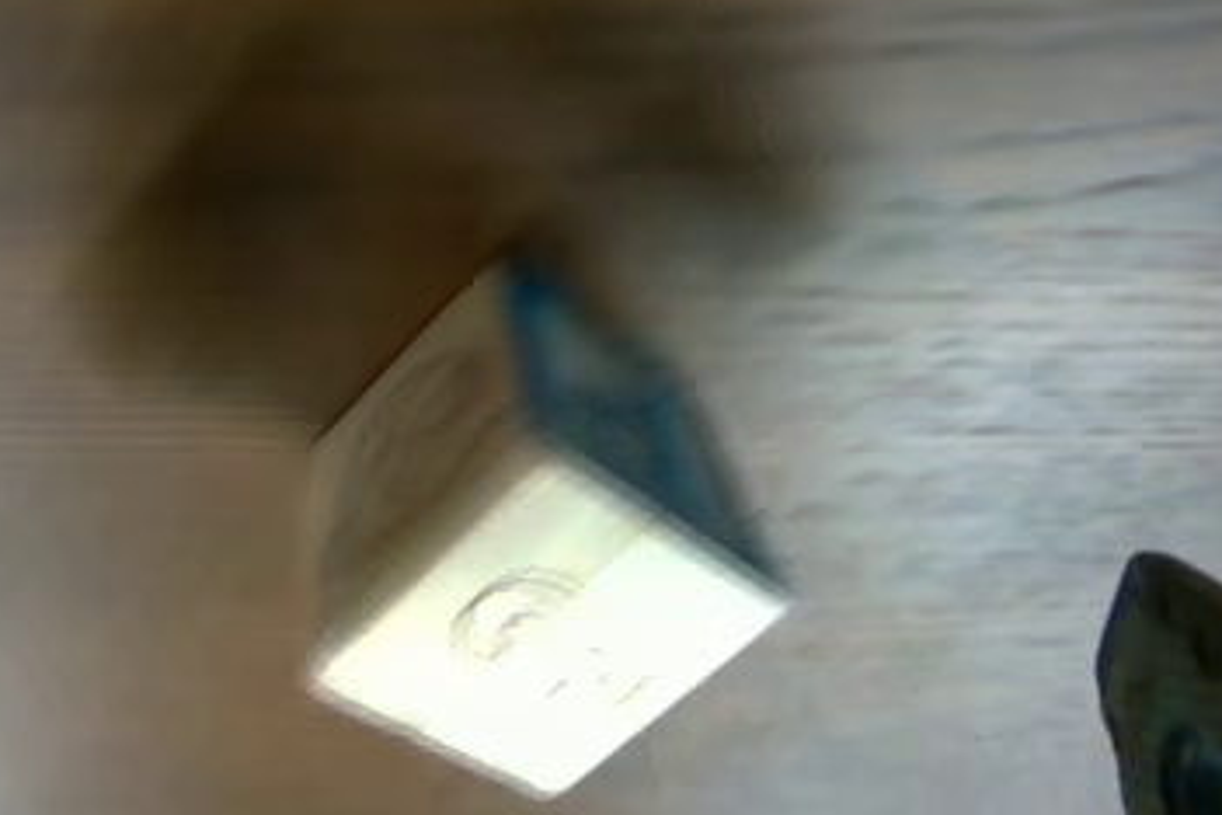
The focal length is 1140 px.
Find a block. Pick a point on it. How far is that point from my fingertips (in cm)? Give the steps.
Where the fingertips would meet: pixel (465, 648), depth ≈ 9.5 cm
Block: pixel (548, 579), depth ≈ 8.9 cm
Ahead = object depth − fingertip depth = 8.9 − 9.5 = -0.6 cm
Right of the fingertips ≈ 0.7 cm
Down from the fingertips ≈ -0.8 cm
Straight-line distance = √(ahead² + right² + down²) = √((-0.6)² + 0.7² + (-0.8)²) = 1.2 cm
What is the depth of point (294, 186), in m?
0.104
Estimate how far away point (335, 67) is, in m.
0.099
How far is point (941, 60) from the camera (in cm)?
10.4
